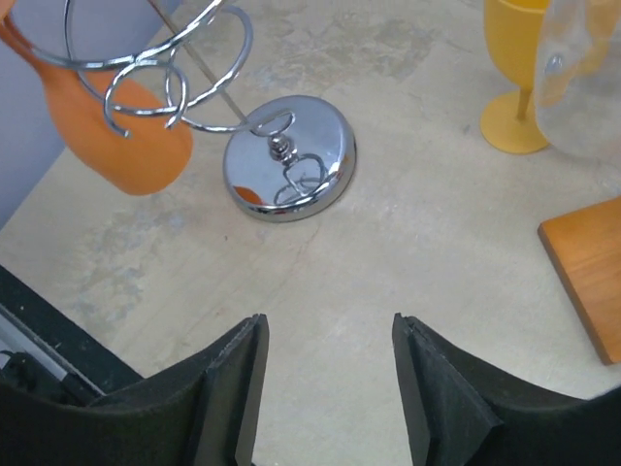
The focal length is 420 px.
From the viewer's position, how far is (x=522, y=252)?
0.355 meters

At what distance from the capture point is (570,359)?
0.313 m

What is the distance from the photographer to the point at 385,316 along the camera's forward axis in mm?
370

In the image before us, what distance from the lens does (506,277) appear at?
0.351m

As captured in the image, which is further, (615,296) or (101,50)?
(101,50)

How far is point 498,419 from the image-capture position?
2.34 inches

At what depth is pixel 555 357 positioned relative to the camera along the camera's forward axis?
31.7cm

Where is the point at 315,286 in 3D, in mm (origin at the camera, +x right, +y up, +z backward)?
(6, -51, -401)

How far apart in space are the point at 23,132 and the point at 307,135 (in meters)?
0.383

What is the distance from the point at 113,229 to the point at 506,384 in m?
0.506

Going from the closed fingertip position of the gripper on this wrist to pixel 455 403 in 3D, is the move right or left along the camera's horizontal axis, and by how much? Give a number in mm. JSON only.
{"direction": "right", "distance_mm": 21}

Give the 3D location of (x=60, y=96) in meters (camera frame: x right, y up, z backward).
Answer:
(-0.175, 0.096, -0.306)

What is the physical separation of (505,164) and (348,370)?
24.1 centimetres

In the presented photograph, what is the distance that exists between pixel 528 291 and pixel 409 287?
0.099m

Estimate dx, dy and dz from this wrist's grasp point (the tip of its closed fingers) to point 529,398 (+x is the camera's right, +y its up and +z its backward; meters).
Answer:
(0.028, 0.001, 0.082)

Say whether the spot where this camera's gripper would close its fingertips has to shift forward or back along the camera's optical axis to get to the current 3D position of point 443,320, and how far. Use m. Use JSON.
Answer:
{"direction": "forward", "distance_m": 0.206}

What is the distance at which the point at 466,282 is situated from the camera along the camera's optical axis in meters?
0.360

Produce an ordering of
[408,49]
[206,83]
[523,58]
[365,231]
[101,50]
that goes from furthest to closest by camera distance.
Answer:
[101,50]
[206,83]
[408,49]
[365,231]
[523,58]

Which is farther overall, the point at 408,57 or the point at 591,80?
the point at 408,57

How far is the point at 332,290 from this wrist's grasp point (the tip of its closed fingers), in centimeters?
24.8

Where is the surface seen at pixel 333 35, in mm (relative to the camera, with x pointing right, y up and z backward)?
(29, 244, -522)

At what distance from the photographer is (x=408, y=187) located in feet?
1.351

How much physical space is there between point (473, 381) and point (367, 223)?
0.334 meters

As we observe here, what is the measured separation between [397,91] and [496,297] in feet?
0.809

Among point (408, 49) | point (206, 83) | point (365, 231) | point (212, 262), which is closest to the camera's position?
point (365, 231)

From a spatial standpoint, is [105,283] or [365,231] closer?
[365,231]

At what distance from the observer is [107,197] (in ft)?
1.730
